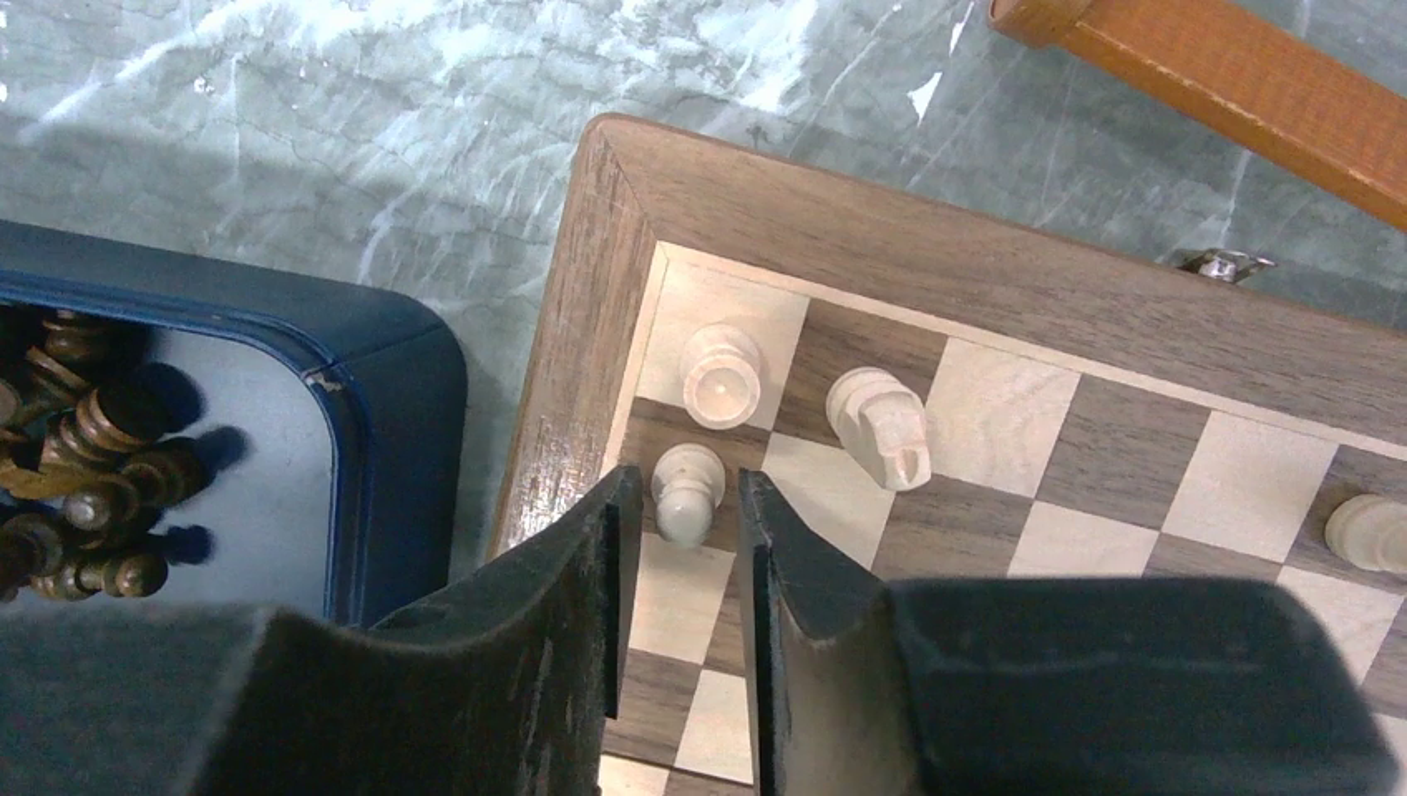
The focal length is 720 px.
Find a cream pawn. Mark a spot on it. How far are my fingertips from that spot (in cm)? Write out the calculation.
Where the fingertips would meet: at (688, 485), depth ~ 14.9 cm
Cream pawn: at (687, 498), depth ~ 14.7 cm
Ahead = object depth - fingertip depth = 14.7 - 14.9 = -0.2 cm
Right of the fingertips ~ 0.0 cm
Down from the fingertips ~ 0.2 cm
Straight-line distance = sqrt(ahead**2 + right**2 + down**2) = sqrt((-0.2)**2 + 0.0**2 + 0.2**2) = 0.3 cm
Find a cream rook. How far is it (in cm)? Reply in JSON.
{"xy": [724, 373], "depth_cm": 13.7}
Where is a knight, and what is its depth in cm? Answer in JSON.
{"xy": [880, 428], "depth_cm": 12.1}
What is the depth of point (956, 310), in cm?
15.2
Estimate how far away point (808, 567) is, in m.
0.09
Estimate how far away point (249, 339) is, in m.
0.12
